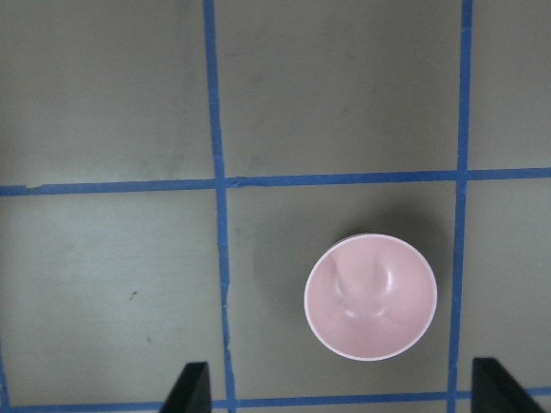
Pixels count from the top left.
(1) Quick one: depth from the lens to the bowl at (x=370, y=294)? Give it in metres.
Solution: 0.45m
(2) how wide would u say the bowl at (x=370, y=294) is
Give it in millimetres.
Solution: 119mm
